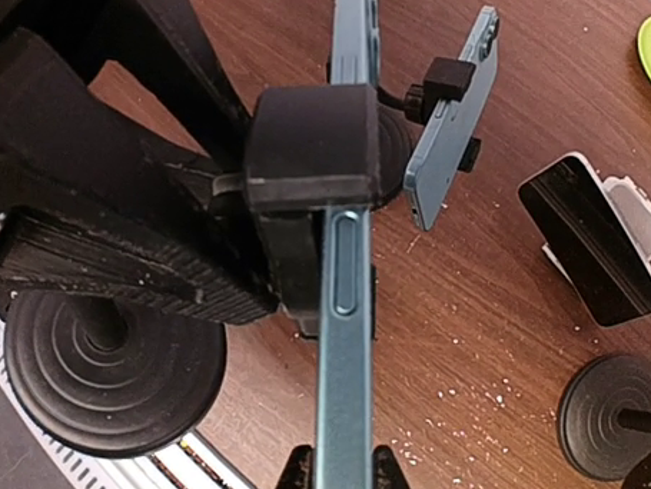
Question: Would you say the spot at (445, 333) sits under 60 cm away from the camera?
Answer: yes

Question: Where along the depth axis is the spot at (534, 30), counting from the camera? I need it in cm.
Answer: 45.6 cm

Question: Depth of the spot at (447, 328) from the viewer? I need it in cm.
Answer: 38.7 cm

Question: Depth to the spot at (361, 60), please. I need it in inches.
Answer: 3.8 in

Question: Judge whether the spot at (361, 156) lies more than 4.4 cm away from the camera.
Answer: yes

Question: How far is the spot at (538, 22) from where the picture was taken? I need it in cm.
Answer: 45.9 cm

